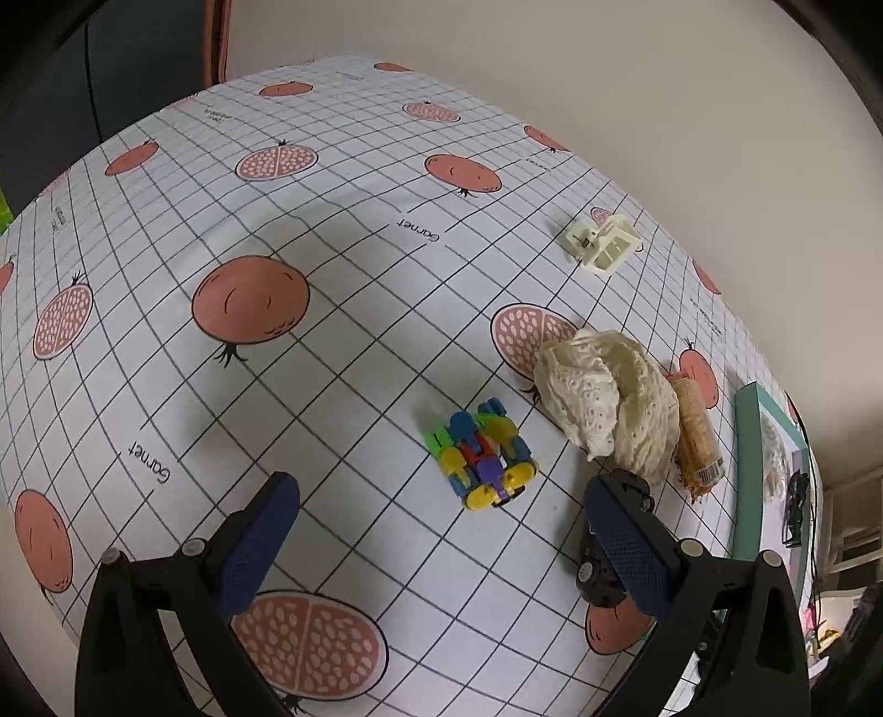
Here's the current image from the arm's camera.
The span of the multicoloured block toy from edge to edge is 1.3 inches.
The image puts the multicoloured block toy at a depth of 5.1 inches.
